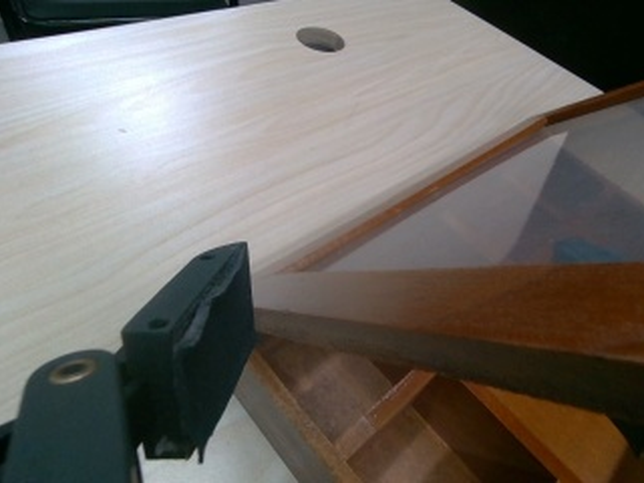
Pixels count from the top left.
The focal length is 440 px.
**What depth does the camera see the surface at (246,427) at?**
Around 202 millimeters

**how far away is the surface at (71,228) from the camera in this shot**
Around 257 millimeters

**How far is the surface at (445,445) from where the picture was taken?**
Around 201 millimeters

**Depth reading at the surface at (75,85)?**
Around 337 millimeters

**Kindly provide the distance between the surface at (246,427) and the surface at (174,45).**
Around 332 millimeters

